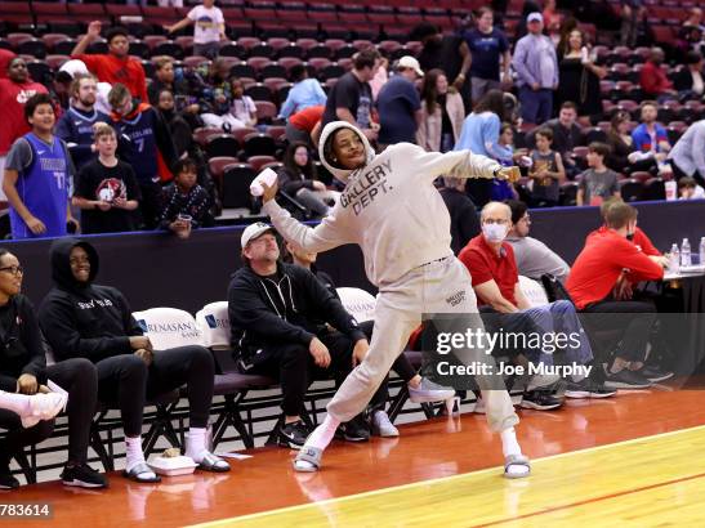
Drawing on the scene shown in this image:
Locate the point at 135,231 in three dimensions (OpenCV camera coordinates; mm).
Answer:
(-1517, -230, 9537)

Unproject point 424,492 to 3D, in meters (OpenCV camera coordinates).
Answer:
(0.35, 1.10, 6.54)

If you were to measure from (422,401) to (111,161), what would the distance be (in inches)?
113

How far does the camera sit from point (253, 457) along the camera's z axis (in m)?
7.58

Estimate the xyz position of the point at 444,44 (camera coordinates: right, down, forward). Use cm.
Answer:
(104, -250, 1546)

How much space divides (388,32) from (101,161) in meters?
11.4

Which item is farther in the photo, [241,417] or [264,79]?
[264,79]

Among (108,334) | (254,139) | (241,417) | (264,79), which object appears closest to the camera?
(108,334)

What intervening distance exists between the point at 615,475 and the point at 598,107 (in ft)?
38.5

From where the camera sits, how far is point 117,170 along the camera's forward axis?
9.51 metres

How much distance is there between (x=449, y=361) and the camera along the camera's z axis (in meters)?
8.53

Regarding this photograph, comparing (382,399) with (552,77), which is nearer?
(382,399)

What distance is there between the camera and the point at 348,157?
695cm

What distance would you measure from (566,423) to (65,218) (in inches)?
142

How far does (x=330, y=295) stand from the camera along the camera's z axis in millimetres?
8195

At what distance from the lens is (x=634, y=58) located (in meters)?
21.7

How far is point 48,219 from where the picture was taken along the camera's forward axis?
9.10m

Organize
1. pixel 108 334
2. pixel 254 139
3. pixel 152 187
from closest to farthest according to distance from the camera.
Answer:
pixel 108 334 → pixel 152 187 → pixel 254 139

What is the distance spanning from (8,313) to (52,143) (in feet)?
8.36

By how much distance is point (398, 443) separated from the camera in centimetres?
791

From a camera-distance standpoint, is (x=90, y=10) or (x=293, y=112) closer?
(x=293, y=112)

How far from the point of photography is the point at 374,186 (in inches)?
270

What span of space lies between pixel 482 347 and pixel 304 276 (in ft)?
5.40
